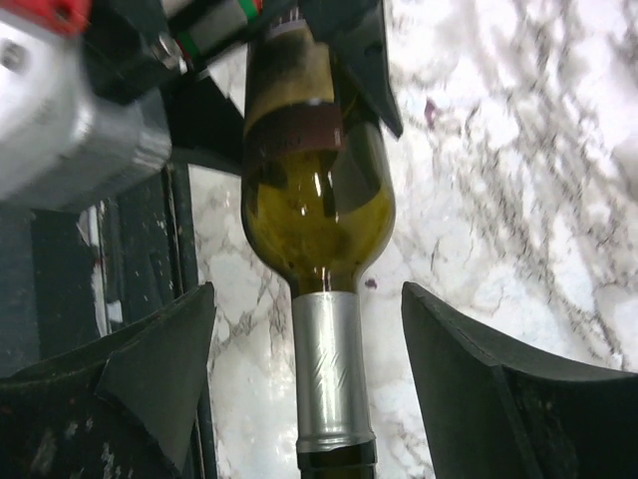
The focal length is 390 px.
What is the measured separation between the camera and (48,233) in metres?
0.339

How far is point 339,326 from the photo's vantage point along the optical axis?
14.9 centimetres

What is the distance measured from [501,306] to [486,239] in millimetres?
52

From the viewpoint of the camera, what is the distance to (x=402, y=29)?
0.330m

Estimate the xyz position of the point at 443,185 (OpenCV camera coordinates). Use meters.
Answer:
(0.096, -0.046, 0.311)

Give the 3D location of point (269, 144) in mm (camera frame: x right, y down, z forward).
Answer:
(-23, -43, 170)

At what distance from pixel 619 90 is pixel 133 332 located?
0.379 meters

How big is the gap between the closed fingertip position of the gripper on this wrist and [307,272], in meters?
0.015

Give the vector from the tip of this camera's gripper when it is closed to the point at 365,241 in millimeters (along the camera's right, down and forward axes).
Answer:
(24, -20, 15)

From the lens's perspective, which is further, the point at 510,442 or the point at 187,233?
the point at 187,233

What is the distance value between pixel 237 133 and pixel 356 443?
16.7 cm

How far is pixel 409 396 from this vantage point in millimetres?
296

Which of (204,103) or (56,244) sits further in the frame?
(56,244)

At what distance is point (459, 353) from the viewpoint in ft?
0.276

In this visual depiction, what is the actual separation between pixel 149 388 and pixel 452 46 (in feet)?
1.113

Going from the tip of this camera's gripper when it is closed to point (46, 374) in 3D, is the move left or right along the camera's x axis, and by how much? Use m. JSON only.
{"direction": "left", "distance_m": 0.044}

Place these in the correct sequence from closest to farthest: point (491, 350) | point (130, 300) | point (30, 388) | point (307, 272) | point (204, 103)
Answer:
1. point (30, 388)
2. point (491, 350)
3. point (307, 272)
4. point (204, 103)
5. point (130, 300)

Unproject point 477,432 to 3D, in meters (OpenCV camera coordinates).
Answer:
(0.030, 0.037, 0.075)

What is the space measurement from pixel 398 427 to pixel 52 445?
10.81 inches

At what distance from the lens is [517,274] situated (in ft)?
0.976

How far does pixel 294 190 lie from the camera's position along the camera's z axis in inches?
6.34

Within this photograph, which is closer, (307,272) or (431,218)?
(307,272)

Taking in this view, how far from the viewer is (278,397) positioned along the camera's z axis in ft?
1.002

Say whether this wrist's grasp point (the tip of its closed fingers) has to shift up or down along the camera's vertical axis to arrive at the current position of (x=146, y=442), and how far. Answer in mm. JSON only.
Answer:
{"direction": "down", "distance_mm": 28}

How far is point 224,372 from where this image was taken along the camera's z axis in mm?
312

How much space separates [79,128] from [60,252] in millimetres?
316

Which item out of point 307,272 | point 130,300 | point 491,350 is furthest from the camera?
point 130,300
